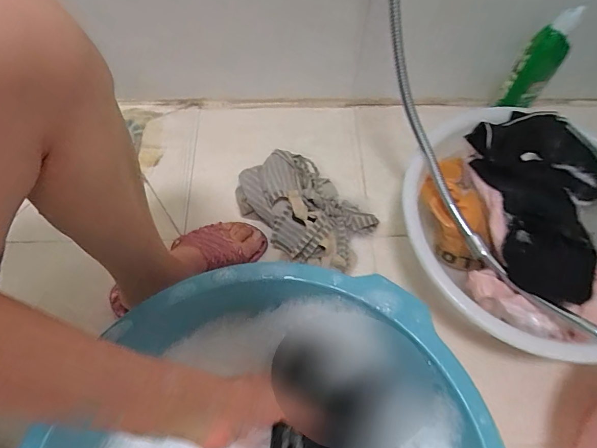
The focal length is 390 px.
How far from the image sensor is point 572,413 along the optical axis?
496 mm

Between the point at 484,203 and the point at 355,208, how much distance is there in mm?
193

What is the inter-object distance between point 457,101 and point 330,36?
0.270m

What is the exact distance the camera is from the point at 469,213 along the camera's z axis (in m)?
0.543

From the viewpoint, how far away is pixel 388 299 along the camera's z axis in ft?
1.243

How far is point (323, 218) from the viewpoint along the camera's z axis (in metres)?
0.589

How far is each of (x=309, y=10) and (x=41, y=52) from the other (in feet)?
1.721

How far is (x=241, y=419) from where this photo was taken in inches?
12.35

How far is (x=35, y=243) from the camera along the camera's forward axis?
60.4 centimetres

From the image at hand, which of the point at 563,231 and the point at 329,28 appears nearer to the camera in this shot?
the point at 563,231

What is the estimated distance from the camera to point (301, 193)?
575 mm

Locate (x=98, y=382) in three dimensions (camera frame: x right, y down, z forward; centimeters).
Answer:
(-13.4, 10.6, 27.0)

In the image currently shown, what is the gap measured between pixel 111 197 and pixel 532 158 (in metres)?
0.501

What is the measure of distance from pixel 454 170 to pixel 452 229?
0.311 feet

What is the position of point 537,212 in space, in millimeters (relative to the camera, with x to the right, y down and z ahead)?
(315, -16, 511)

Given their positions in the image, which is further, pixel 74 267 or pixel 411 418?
pixel 74 267

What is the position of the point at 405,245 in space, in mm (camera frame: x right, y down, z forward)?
(171, 34, 626)

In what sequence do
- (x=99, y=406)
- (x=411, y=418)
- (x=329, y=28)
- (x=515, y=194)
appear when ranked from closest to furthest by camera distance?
(x=99, y=406), (x=411, y=418), (x=515, y=194), (x=329, y=28)

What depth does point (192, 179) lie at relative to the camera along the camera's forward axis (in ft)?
2.265

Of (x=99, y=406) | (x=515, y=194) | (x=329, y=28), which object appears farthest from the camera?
(x=329, y=28)

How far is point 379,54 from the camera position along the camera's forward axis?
696 millimetres

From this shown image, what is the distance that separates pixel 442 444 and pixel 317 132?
0.538 meters

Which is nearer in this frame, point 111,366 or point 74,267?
point 111,366
